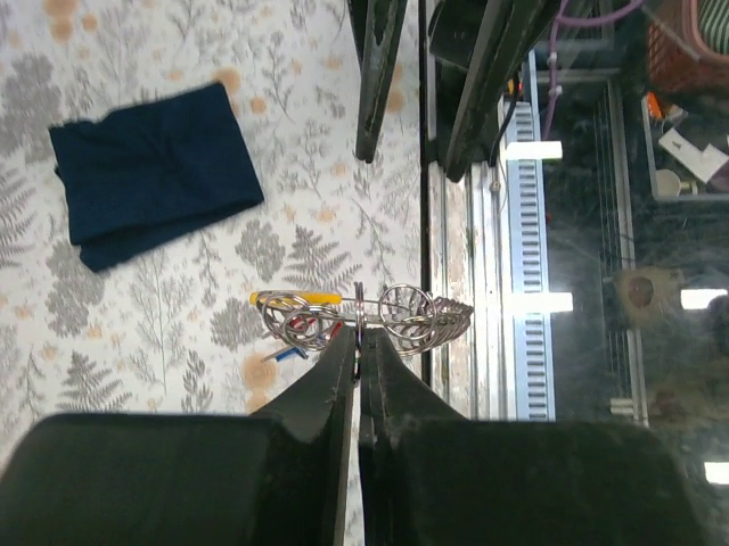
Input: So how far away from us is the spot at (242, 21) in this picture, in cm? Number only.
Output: 56.2
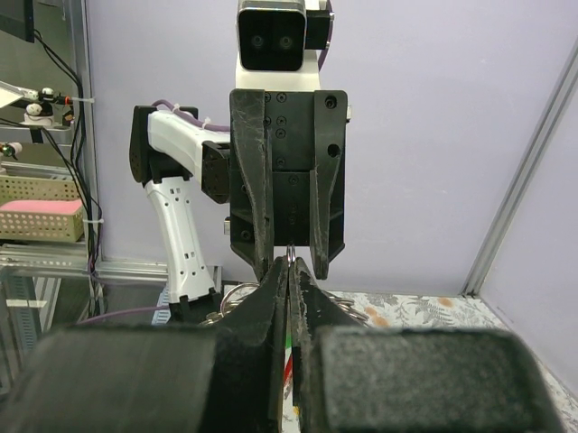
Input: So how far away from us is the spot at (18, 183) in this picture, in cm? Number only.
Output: 101.5
